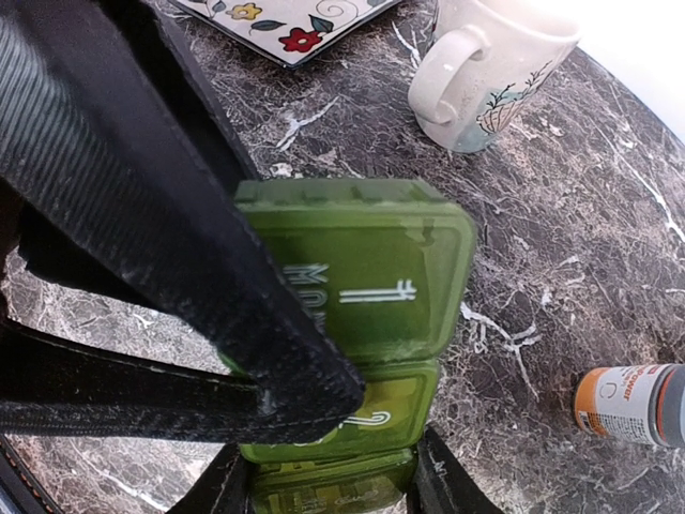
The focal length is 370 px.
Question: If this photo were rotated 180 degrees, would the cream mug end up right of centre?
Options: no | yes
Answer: no

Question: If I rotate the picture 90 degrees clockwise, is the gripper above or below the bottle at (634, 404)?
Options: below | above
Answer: above

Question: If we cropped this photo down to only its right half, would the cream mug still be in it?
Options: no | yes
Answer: yes

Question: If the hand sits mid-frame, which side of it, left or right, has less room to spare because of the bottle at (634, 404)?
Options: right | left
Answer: right

